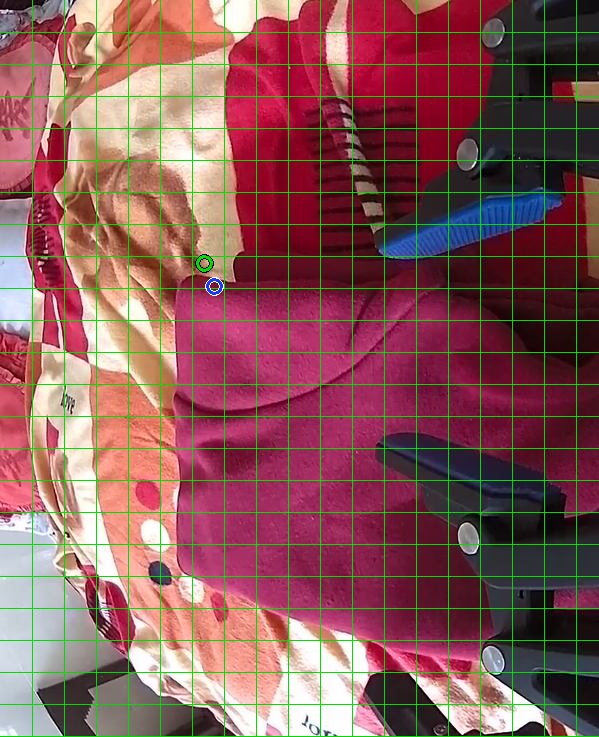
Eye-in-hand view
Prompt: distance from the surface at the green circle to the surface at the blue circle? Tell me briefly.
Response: 0.08 m or so.

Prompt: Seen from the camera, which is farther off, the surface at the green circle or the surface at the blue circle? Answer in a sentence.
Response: That's the surface at the green circle.

